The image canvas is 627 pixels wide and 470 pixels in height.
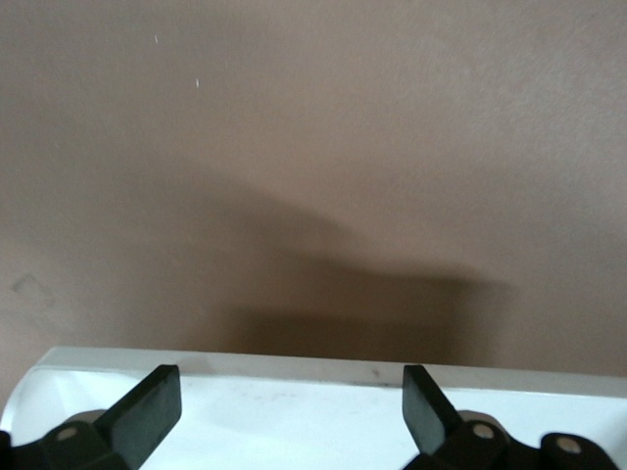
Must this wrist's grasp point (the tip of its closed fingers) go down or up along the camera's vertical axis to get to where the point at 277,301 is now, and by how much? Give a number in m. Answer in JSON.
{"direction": "up", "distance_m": 0.024}

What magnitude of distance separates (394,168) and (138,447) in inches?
6.36

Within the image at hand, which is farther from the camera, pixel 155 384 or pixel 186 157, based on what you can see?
pixel 186 157

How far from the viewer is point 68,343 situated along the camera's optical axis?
0.846ft

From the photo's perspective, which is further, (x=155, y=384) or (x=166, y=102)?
(x=166, y=102)

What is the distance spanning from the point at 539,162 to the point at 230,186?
0.529 feet

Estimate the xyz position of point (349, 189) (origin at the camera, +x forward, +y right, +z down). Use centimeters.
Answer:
(20.3, 1.7, -2.7)

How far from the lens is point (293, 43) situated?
17.3 cm

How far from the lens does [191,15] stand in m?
0.17

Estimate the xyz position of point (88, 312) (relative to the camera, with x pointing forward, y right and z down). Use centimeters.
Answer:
(24.6, -14.9, 4.8)

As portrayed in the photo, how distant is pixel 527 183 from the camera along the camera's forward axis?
7.79 inches

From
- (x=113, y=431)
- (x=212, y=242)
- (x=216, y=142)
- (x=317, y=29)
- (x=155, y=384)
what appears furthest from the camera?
(x=212, y=242)

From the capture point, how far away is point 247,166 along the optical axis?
0.655 feet

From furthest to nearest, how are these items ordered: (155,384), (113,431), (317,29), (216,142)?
1. (216,142)
2. (317,29)
3. (155,384)
4. (113,431)

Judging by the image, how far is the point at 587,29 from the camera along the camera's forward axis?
0.17 metres

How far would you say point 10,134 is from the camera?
0.643 feet

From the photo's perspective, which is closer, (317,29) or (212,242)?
(317,29)

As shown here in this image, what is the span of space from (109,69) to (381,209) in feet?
0.50

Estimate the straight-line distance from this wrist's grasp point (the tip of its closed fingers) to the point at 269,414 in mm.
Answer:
36

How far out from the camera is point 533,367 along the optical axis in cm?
25.3

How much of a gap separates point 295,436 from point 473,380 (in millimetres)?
97

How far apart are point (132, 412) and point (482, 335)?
0.21m

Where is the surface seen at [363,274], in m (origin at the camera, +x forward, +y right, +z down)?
(0.227, 0.028, 0.021)

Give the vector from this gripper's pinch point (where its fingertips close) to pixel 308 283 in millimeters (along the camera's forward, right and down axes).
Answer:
(66, 5, -35)

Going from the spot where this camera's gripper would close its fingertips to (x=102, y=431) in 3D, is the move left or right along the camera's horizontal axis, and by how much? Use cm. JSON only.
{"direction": "left", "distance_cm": 4.8}

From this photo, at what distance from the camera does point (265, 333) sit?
249mm

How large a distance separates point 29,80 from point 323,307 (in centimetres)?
19.6
